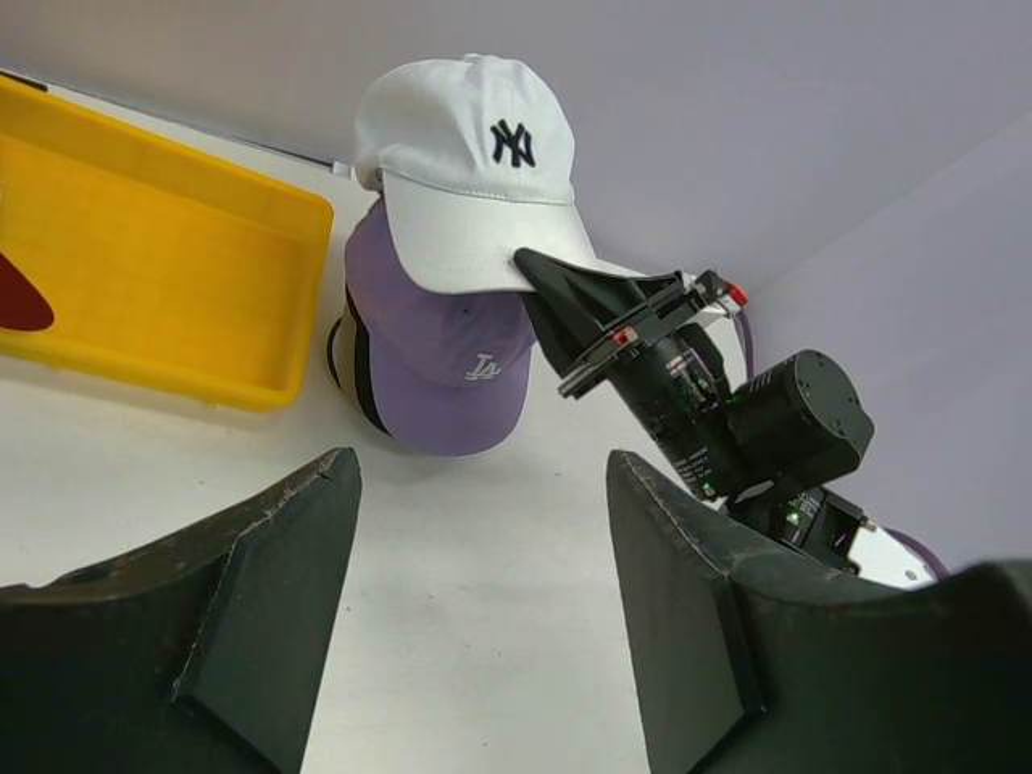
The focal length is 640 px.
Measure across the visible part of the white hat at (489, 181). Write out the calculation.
True size ≈ 14.9 cm
Endpoints: (391, 224), (573, 145)
Apparent size = √((573 − 391)² + (224 − 145)²) = 198 px
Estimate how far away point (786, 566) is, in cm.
7.9
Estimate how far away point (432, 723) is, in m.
0.560
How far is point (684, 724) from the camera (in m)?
0.086
